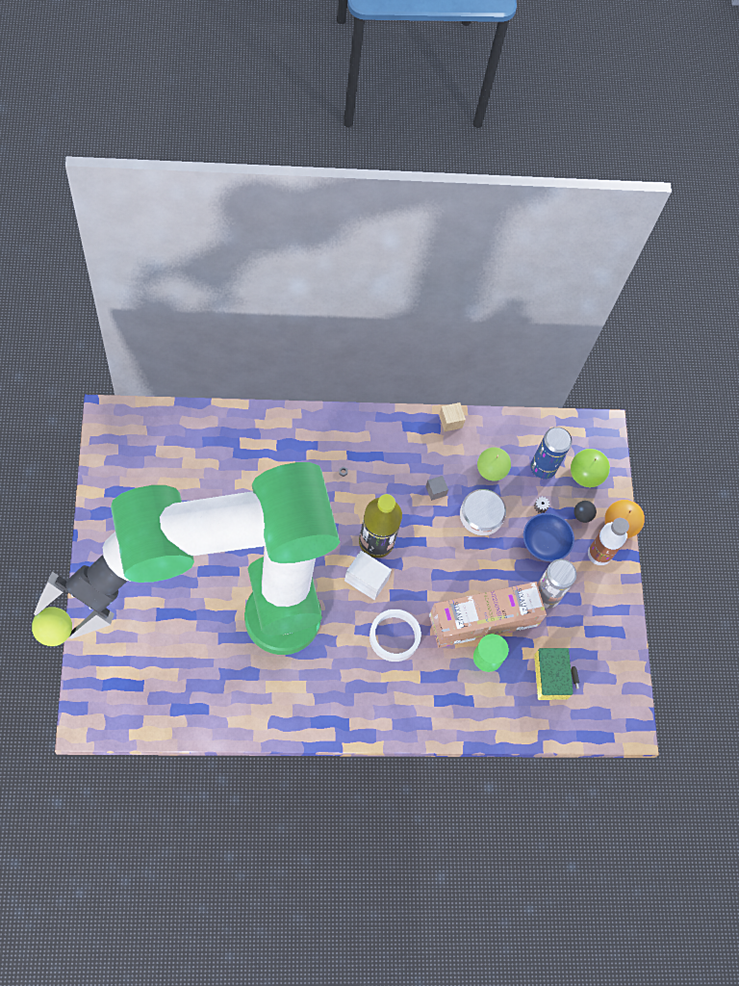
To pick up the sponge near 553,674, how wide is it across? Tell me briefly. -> To grasp the sponge near 553,674, the gripper must open about 0.2 feet.
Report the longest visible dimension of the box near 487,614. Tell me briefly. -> The true length of the box near 487,614, not its pixel size, is 0.7 feet.
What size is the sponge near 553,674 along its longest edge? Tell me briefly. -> The real-world length of the sponge near 553,674 comes to approximately 0.3 feet.
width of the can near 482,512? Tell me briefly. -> Side to side, the width of the can near 482,512 is about 0.3 feet.
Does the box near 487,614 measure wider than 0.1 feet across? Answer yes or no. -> Yes
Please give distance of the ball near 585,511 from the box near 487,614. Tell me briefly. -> As the crow flies, the ball near 585,511 to the box near 487,614 is 1.0 feet.
